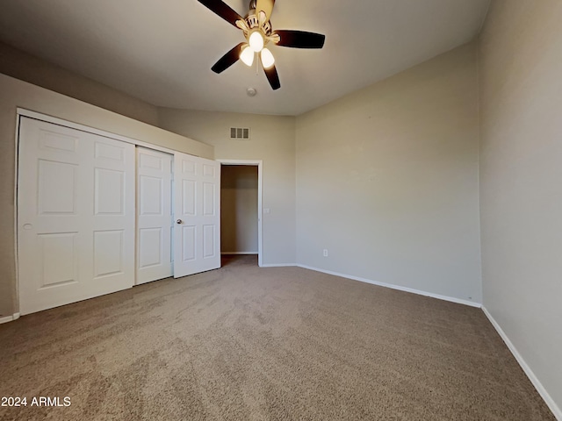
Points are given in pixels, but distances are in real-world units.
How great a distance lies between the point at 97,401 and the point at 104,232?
6.68 ft

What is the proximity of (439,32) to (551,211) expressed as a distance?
2092 mm

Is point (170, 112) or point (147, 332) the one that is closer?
point (147, 332)

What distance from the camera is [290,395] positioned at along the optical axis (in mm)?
1138

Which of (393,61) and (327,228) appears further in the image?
(327,228)

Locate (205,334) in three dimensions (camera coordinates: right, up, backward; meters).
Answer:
(-0.62, -1.02, -1.71)

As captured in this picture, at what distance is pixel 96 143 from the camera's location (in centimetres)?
250

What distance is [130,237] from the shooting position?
2.80 metres

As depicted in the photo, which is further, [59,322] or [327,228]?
[327,228]

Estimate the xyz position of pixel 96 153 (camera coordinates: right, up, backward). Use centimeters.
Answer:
(-222, 68, -250)

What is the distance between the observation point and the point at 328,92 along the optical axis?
3.22 metres

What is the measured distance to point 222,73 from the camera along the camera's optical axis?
276cm

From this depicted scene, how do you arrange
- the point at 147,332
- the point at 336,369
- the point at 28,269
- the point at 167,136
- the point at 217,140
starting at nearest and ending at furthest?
the point at 336,369 → the point at 147,332 → the point at 28,269 → the point at 167,136 → the point at 217,140

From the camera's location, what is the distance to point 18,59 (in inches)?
92.0

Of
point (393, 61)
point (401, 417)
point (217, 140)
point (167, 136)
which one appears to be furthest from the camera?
point (217, 140)

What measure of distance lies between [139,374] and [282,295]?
1550 mm

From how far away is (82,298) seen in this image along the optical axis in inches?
93.4

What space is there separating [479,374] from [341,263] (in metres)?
2.08

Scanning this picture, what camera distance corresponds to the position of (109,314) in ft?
6.75

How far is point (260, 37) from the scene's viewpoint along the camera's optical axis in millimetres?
1710

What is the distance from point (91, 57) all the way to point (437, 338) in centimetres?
458

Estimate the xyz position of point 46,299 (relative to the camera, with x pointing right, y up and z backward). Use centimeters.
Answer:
(-242, -92, -214)

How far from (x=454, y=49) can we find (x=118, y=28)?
358 cm
